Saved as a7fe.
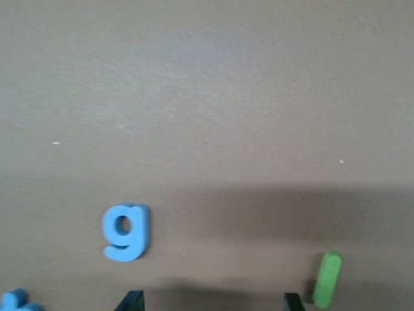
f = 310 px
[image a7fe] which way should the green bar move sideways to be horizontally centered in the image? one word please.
left
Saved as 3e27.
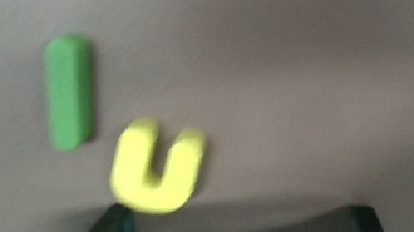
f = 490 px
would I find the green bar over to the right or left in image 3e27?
left
